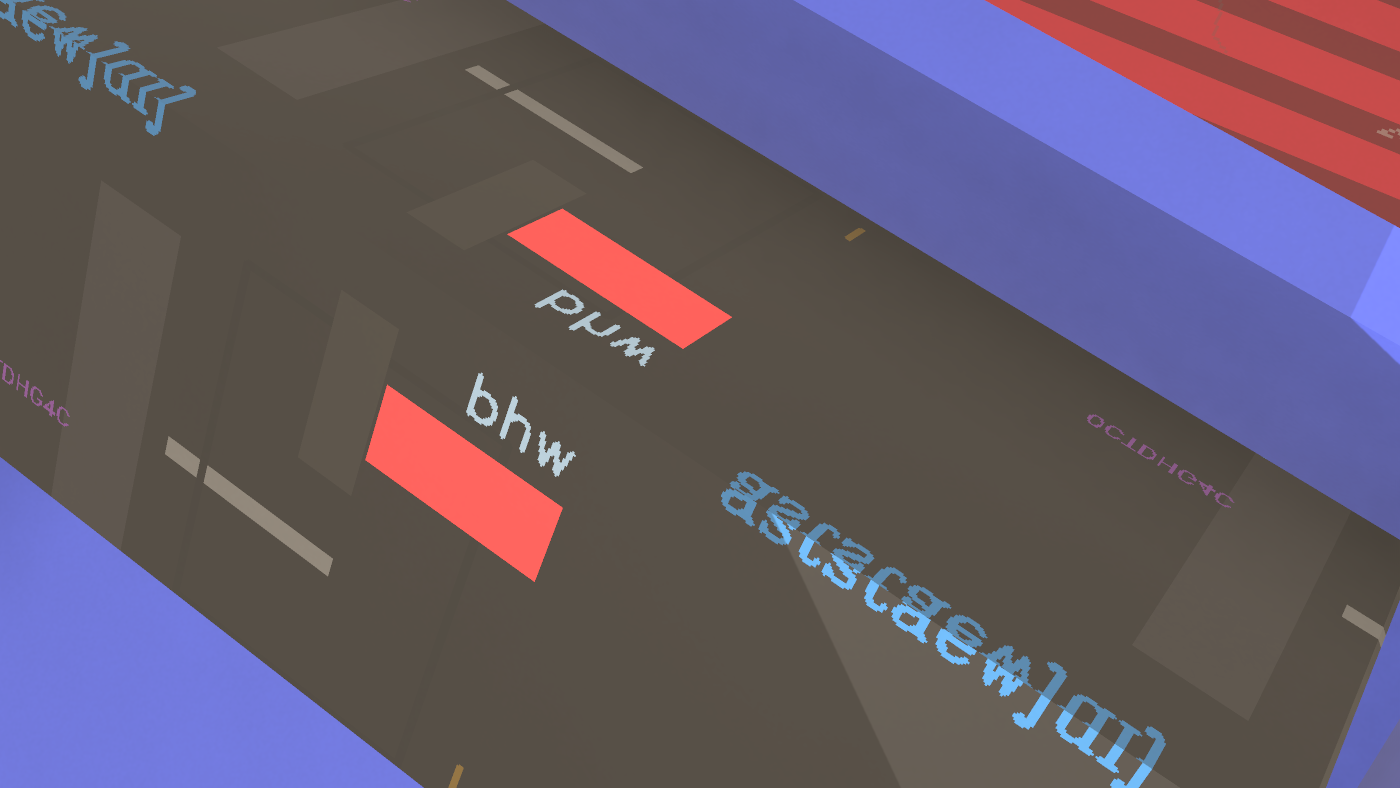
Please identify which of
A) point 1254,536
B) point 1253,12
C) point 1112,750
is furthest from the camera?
point 1253,12

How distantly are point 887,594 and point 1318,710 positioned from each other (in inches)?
2.00

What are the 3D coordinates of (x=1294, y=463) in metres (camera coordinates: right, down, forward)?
(0.092, 0.011, 0.263)

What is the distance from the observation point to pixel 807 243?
0.23 m

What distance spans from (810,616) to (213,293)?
0.286 ft

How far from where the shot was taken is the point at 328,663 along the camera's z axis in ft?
0.75

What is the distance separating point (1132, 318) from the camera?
0.834 feet

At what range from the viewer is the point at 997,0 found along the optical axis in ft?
1.03

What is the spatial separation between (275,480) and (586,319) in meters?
0.05

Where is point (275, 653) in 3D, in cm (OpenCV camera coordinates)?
(-5.8, 3.6, 23.4)

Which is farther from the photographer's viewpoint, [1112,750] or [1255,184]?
[1255,184]

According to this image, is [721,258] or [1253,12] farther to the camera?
[1253,12]

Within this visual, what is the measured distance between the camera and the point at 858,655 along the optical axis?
183 millimetres

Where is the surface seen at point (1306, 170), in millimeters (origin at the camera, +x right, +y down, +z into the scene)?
(105, -39, 296)

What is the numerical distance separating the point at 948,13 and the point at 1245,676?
0.10 m

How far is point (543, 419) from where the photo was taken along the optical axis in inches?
7.65

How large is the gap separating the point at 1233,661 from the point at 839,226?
8.4cm

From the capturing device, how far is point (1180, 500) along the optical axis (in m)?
0.21

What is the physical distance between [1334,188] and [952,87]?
10.2cm

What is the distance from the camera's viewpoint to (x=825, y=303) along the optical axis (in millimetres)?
223

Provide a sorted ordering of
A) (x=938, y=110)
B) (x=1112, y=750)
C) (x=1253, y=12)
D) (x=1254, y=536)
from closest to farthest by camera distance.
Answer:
(x=1112, y=750) → (x=1254, y=536) → (x=938, y=110) → (x=1253, y=12)

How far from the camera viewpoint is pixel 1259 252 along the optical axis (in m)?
0.21
